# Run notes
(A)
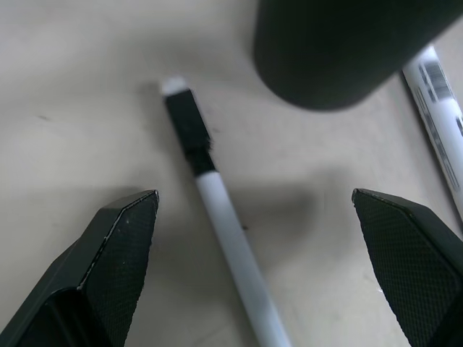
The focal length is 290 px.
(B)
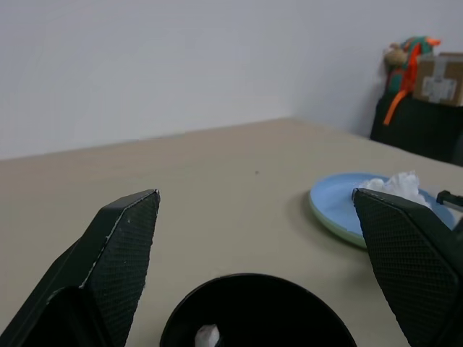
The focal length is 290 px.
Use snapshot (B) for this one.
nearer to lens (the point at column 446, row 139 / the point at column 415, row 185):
the point at column 415, row 185
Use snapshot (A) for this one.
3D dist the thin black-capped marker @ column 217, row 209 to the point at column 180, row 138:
3.0 centimeters
